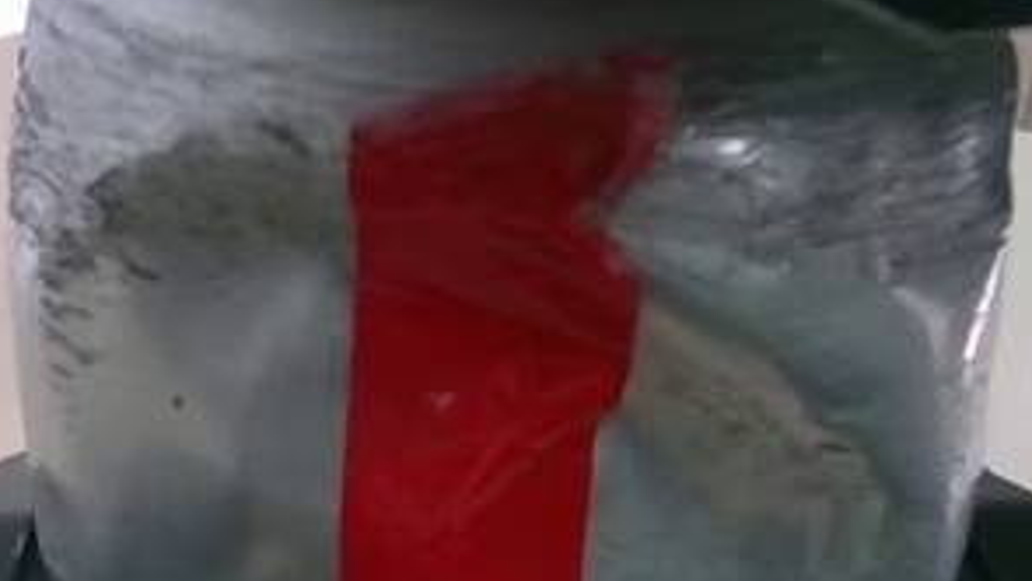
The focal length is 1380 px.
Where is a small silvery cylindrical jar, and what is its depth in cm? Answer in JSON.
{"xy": [648, 463], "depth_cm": 5.9}
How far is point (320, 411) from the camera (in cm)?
6.0
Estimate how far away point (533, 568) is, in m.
0.061
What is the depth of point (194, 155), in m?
0.059
